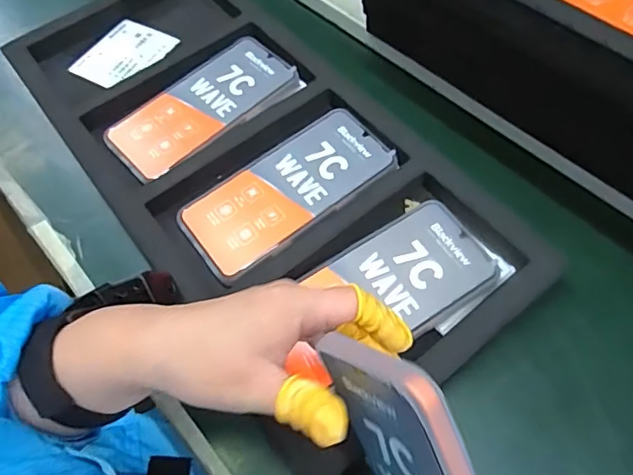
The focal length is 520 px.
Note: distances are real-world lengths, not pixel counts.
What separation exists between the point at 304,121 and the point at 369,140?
57mm

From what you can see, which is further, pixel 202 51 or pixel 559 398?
pixel 202 51

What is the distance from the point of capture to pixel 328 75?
45.7 centimetres

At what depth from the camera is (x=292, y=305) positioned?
0.244 m

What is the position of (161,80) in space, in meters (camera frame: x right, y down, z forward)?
(-0.140, -0.142, 0.467)

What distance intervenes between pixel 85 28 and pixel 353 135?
1.017 ft

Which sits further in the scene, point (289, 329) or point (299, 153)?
point (299, 153)

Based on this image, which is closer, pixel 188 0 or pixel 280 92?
pixel 280 92

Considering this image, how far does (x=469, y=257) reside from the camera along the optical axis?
1.175 ft

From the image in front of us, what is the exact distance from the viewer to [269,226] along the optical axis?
1.272ft

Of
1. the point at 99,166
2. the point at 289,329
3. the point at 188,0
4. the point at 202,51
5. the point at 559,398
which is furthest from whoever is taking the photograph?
the point at 188,0

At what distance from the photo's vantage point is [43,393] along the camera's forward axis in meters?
0.260

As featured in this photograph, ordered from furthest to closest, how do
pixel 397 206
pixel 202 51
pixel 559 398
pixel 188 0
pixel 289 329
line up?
1. pixel 188 0
2. pixel 202 51
3. pixel 397 206
4. pixel 559 398
5. pixel 289 329

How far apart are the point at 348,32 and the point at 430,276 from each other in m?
0.277

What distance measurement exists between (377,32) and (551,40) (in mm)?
195

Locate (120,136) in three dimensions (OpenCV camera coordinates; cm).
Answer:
(-16.8, -8.7, 44.4)

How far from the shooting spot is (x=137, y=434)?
52.7 centimetres

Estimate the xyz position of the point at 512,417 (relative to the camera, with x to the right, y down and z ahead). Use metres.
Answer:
(0.124, 0.114, 0.326)

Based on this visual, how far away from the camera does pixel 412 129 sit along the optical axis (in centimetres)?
42.8

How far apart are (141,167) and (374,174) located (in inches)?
7.60

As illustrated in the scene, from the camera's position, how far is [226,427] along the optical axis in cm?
34.2

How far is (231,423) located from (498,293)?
0.197 meters

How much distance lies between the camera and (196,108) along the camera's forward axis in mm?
452
